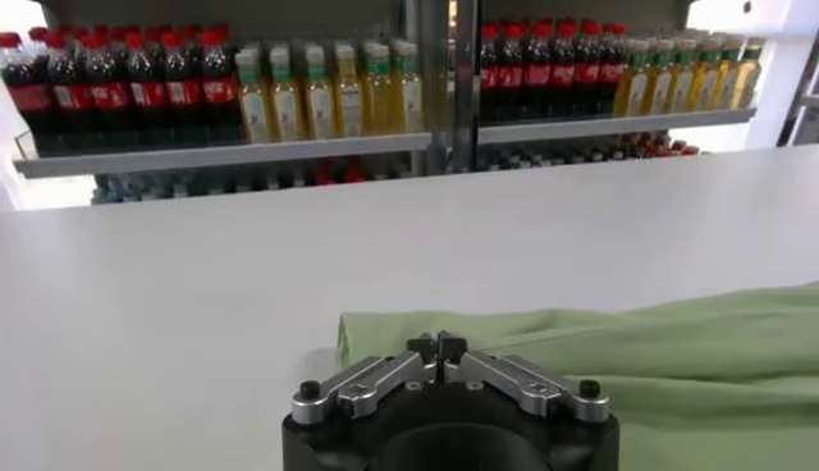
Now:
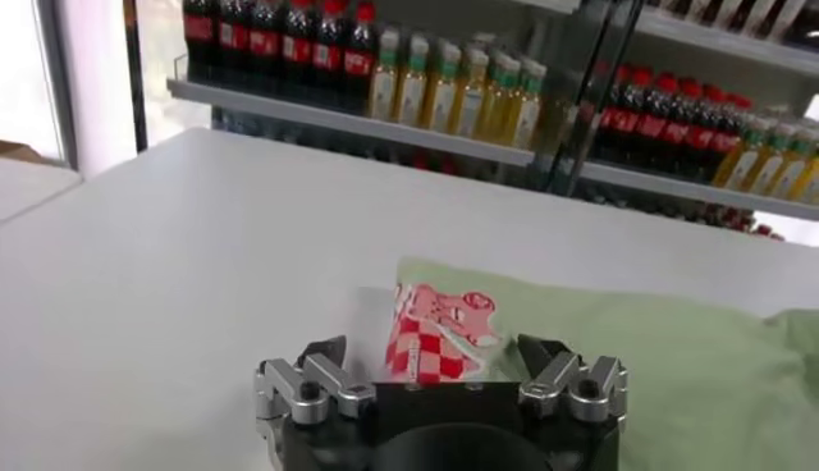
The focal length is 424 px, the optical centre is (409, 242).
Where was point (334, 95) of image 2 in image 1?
[206, 130]
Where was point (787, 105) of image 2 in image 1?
[669, 21]
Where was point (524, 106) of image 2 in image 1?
[405, 89]
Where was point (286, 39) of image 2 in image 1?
[132, 85]
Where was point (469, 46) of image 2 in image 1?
[335, 43]
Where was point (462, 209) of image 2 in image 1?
[304, 225]
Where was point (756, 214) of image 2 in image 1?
[671, 132]
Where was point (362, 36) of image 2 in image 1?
[215, 61]
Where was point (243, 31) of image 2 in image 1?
[82, 89]
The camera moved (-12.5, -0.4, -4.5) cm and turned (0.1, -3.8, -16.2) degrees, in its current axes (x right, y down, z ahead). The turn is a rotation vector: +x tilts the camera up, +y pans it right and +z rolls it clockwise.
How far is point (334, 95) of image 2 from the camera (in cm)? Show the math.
In image 1: (206, 130)
Lens distortion: small
With the camera's turn undone = (206, 130) rotated by (-0.1, 3.8, 16.2) degrees = (277, 87)
Shift in x = 277 - 334 = -57 px
Pixels from centre = 277 - 409 = -132 px
Depth = (focal length · move right - pixels from centre · move ahead) / shift = (424 · (-12.5) - (-132) · (-4.5)) / (-57) = (-5300 - 594) / (-57) = -5894 / (-57) = 103.4 cm
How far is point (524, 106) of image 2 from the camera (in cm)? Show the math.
In image 1: (405, 89)
Lens distortion: small
With the camera's turn undone = (405, 89) rotated by (-0.1, 3.8, 16.2) degrees = (476, 98)
Shift in x = 476 - 524 = -48 px
Pixels from centre = 476 - 409 = 67 px
Depth = (focal length · move right - pixels from centre · move ahead) / shift = (424 · (-12.5) - 67 · (-4.5)) / (-48) = (-5300 - (-301.5)) / (-48) = -4998.5 / (-48) = 104.1 cm
